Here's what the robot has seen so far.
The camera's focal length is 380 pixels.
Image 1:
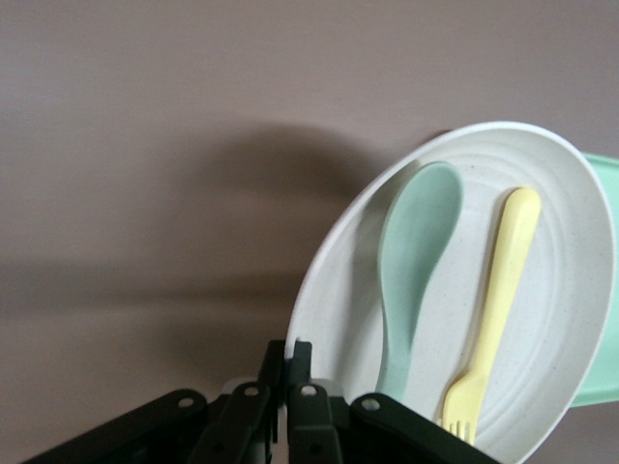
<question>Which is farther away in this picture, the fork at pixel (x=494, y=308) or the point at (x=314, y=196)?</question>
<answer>point at (x=314, y=196)</answer>
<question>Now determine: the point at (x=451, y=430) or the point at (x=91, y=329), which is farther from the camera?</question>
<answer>point at (x=91, y=329)</answer>
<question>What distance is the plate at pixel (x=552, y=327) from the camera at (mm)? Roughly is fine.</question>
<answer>202</answer>
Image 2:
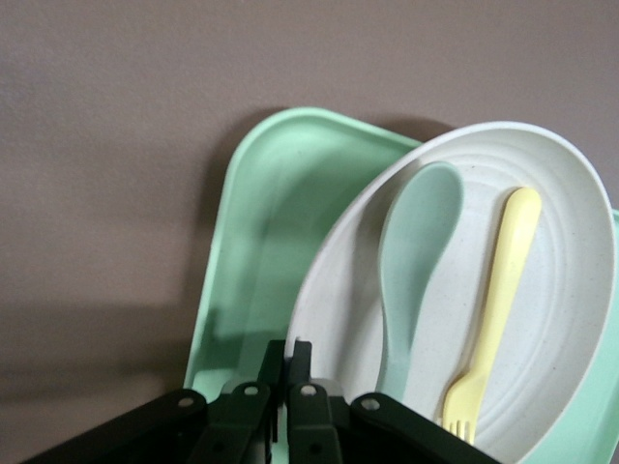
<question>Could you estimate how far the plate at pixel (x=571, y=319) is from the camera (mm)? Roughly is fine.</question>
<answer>197</answer>
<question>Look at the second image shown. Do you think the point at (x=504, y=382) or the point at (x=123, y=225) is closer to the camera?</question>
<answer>point at (x=123, y=225)</answer>
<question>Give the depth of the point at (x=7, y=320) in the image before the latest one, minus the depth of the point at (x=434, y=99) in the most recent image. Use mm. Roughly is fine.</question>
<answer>34</answer>
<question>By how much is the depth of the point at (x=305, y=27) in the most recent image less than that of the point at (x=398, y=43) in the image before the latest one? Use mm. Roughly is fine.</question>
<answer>105</answer>
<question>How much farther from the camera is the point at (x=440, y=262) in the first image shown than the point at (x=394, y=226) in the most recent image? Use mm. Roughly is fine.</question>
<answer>25</answer>
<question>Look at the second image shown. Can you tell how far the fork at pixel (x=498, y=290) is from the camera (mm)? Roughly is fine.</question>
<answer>183</answer>
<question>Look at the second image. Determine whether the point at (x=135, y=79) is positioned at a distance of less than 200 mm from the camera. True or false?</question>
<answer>True.</answer>
